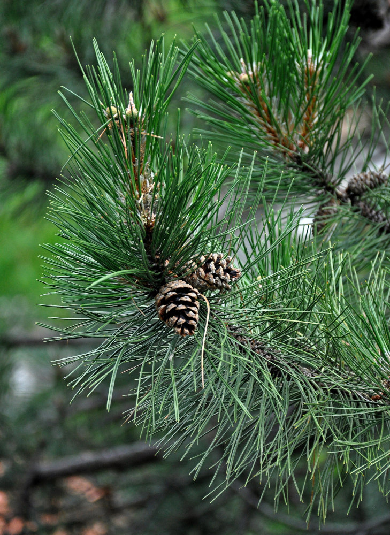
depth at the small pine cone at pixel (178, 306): 63.3 cm
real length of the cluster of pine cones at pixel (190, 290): 8.2 cm
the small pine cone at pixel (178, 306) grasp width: 3.6 cm
